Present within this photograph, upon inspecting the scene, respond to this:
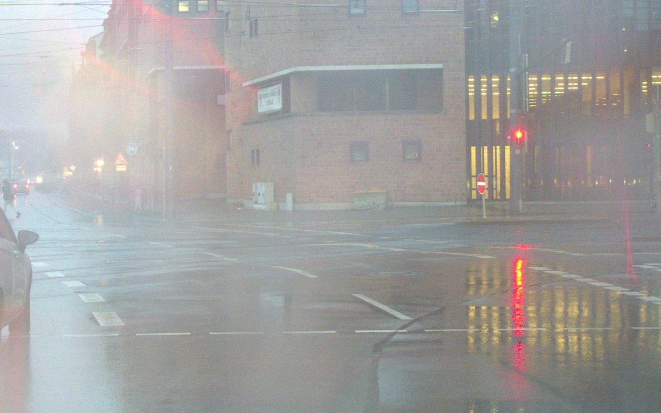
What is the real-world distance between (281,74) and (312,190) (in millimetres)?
7989

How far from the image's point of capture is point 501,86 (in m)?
66.6

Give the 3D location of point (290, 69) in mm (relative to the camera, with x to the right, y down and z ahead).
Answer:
(-1892, -6523, 69935)

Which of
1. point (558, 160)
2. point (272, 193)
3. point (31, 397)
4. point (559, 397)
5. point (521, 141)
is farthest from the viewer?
point (272, 193)

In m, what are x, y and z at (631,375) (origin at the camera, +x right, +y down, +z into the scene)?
(8.71, 4.87, 42.55)

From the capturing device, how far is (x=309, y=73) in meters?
68.3

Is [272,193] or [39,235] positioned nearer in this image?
[39,235]

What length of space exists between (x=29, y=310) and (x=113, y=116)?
2699 inches

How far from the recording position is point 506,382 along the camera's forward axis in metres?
10.7

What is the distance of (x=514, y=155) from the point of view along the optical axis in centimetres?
6602

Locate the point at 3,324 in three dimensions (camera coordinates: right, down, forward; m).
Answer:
(-2.44, 0.87, 10.83)

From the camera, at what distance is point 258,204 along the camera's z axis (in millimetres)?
77888

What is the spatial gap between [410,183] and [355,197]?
257cm

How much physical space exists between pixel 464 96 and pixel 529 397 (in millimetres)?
56878

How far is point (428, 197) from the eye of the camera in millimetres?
66603

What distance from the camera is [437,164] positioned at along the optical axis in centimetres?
6659

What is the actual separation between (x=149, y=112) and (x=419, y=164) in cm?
1886

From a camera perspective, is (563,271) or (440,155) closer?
(563,271)

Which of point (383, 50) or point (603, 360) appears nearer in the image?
point (603, 360)

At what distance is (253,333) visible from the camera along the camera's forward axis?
13792 millimetres

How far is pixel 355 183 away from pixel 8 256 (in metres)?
56.0

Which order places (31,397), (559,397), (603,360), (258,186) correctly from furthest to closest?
(258,186), (603,360), (31,397), (559,397)

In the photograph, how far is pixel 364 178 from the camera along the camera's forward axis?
6672 cm
